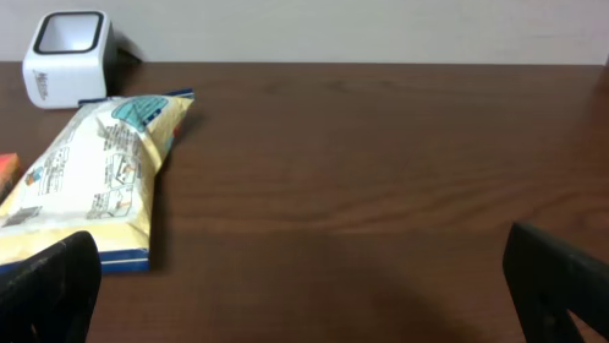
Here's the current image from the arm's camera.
1. Is the white printed packet @ (84, 189) inside a full-height crop that spans from the image's right edge to the gripper?
no
2. Coming at the white printed packet @ (84, 189) from the side opposite the gripper: is that from the right or left in the image?
left
